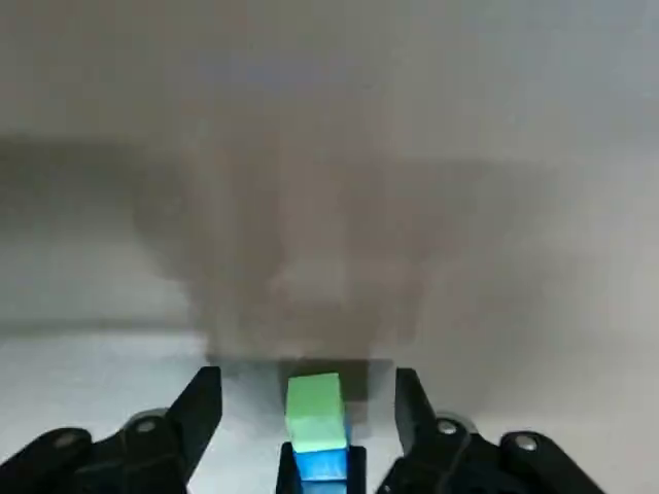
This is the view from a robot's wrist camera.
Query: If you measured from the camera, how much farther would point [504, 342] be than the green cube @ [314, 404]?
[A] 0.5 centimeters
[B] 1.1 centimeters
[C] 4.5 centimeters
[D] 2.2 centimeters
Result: [D] 2.2 centimeters
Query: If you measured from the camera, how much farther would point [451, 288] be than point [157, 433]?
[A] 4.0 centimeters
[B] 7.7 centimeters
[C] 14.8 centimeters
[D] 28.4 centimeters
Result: [A] 4.0 centimeters
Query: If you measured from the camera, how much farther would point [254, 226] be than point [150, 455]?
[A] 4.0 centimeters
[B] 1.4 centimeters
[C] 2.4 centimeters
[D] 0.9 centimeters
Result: [A] 4.0 centimeters
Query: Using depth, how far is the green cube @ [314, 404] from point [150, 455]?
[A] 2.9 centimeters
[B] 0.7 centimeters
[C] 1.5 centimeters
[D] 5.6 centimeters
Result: [D] 5.6 centimeters
